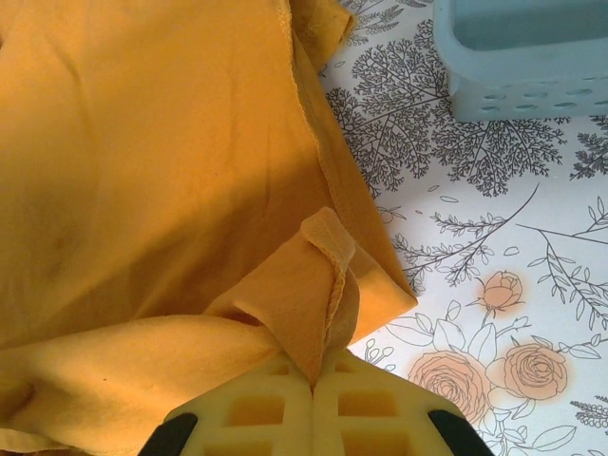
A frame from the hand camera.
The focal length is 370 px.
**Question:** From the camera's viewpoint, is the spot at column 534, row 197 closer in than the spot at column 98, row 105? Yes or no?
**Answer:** Yes.

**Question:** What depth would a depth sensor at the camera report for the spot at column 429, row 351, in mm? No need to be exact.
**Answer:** About 190 mm.

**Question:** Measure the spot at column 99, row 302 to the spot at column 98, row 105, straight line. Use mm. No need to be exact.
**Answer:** About 137 mm.

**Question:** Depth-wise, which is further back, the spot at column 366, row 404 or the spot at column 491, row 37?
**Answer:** The spot at column 491, row 37.

